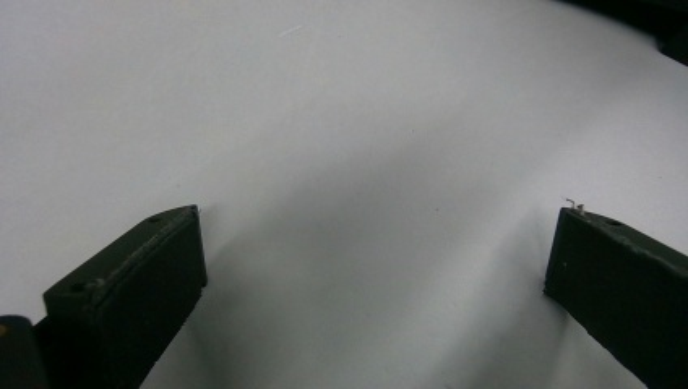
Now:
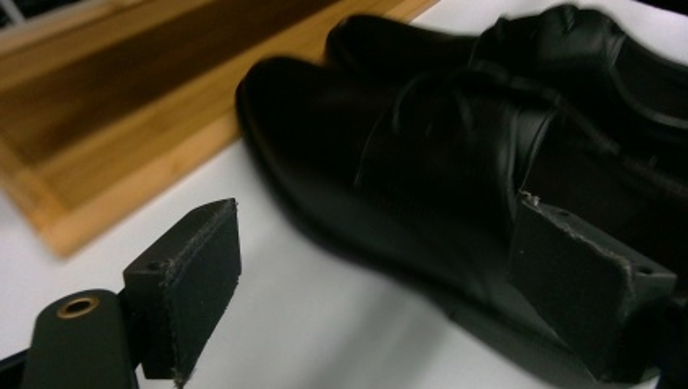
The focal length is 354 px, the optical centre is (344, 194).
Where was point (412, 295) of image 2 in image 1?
[601, 22]
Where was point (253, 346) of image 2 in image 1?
[384, 50]
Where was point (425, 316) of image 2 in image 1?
[622, 44]
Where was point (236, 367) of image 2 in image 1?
[362, 68]
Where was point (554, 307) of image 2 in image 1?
on the gripper
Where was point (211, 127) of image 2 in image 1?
out of view
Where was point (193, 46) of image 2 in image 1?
out of view
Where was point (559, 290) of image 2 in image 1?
on the gripper
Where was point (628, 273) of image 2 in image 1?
on the gripper
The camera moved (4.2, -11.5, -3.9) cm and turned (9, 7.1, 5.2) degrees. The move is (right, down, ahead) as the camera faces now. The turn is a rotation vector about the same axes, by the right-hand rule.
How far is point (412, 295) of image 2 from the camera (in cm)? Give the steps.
Same point in image 1: (601, 22)
Lens distortion: small
Corrected for the turn = (601, 22) rotated by (-9, -7.1, -5.2) degrees = (515, 78)
Shift in y = 78 - 295 = -217 px
Pixels from centre = 78 - 194 = -116 px
Depth = (focal length * move down - pixels from centre * move ahead) / shift = (354 * (-11.5) - (-116) * (-3.9)) / (-217) = (-4071 - 452.4) / (-217) = -4523.4 / (-217) = 20.8 cm
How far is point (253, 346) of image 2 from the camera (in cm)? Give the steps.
Same point in image 1: (384, 50)
Lens distortion: small
Corrected for the turn = (384, 50) rotated by (-9, -7.1, -5.2) degrees = (329, 111)
Shift in y = 111 - 346 = -235 px
Pixels from centre = 111 - 194 = -83 px
Depth = (focal length * move down - pixels from centre * move ahead) / shift = (354 * (-11.5) - (-83) * (-3.9)) / (-235) = (-4071 - 323.7) / (-235) = -4394.7 / (-235) = 18.7 cm
